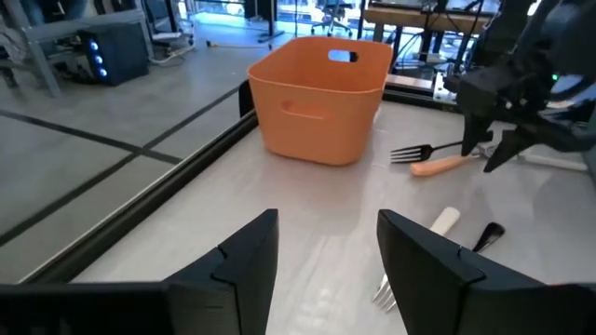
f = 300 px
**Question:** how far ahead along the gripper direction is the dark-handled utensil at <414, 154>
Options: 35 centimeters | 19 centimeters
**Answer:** 35 centimeters

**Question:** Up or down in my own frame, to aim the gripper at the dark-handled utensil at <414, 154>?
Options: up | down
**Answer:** down

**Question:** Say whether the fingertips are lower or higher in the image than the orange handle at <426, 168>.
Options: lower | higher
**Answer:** lower

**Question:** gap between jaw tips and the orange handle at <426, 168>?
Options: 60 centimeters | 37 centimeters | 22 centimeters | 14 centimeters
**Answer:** 37 centimeters

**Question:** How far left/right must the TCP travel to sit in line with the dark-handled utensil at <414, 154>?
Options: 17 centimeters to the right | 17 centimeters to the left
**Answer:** 17 centimeters to the right

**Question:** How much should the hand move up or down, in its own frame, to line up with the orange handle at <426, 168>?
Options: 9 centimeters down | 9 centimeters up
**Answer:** 9 centimeters down

